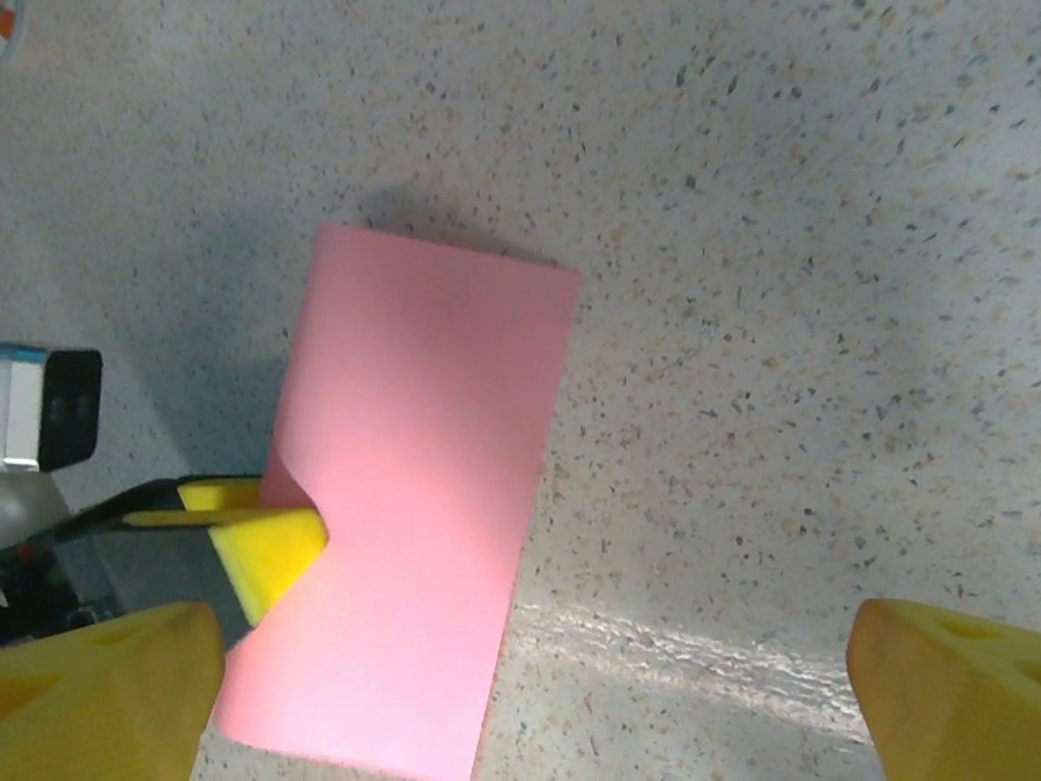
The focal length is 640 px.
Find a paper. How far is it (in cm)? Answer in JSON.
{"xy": [423, 488], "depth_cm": 21.6}
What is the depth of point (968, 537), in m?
0.155
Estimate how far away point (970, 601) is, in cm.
15.5
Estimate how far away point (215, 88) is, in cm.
31.0
